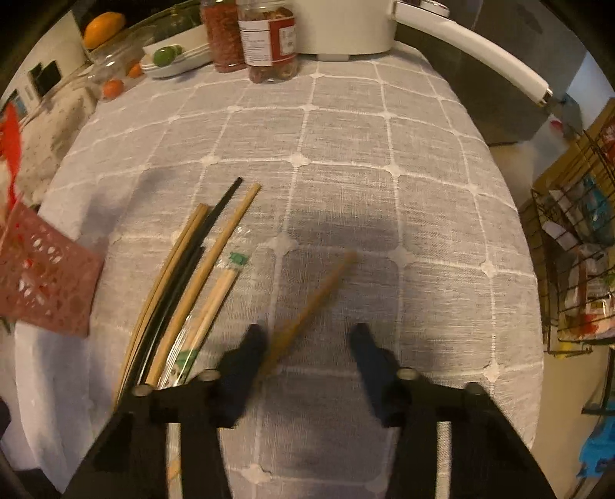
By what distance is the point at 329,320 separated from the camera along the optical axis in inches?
4.94

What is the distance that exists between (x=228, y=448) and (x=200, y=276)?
10.5 cm

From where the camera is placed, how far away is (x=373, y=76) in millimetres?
199

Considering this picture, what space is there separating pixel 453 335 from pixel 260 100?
0.255 metres

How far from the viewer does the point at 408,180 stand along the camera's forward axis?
153mm

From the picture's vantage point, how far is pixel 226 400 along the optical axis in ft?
0.221

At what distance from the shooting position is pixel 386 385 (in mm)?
74

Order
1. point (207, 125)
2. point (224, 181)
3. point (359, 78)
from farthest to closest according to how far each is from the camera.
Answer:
point (359, 78)
point (207, 125)
point (224, 181)

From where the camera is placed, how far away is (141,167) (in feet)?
0.539

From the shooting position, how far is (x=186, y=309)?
0.411 ft

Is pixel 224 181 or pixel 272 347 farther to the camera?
pixel 224 181

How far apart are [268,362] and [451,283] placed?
11.9 centimetres

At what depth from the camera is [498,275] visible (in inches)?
5.08

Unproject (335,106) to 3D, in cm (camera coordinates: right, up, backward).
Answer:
(2.4, 15.0, -17.9)

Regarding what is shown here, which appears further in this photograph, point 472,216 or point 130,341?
point 472,216

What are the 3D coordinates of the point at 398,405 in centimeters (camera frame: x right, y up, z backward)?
(3.0, -4.6, -6.7)

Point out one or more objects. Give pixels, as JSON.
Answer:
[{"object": "wire rack", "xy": [576, 269]}, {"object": "long handle", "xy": [472, 50]}]

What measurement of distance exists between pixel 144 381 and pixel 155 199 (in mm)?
134
